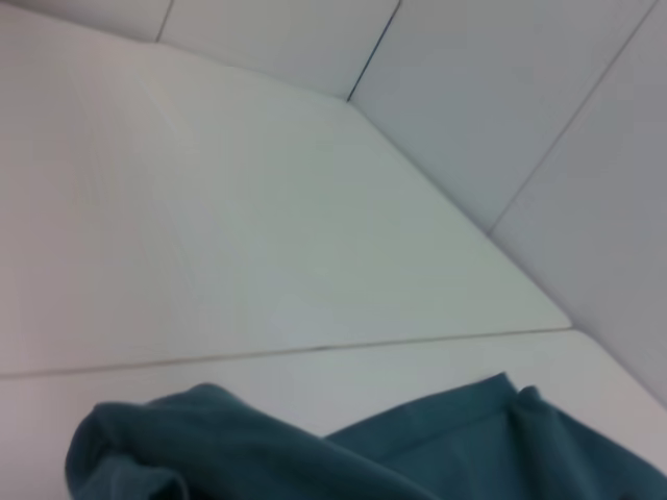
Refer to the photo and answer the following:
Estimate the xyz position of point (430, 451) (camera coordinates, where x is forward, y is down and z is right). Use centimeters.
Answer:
(48.7, 15.1, 7.9)

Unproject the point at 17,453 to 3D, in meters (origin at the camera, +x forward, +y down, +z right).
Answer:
(0.326, 0.102, -0.158)

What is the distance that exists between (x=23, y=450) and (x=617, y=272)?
2.427 ft

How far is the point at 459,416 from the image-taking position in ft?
1.776

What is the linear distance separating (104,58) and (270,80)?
0.324m

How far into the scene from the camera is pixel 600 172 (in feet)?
2.813

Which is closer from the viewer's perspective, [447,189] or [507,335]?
[507,335]

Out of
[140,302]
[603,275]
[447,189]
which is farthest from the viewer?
[447,189]

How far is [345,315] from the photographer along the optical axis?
587mm

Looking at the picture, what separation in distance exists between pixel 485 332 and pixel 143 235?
384mm

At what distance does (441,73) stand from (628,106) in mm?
313

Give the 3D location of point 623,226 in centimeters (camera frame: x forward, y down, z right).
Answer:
(83.2, -3.6, 38.5)

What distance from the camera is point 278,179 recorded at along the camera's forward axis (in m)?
0.754

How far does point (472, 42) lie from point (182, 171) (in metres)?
0.571

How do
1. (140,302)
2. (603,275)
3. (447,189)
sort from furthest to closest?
(447,189) > (603,275) > (140,302)

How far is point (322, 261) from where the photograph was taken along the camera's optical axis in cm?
64.6

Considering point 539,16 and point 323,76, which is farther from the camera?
point 323,76

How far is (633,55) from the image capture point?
83.2cm

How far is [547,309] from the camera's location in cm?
85.0

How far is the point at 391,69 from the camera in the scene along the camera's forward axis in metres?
1.117

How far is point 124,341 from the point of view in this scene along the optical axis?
42.4 cm

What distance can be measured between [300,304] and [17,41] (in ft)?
1.455

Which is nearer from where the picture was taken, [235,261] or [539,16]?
[235,261]
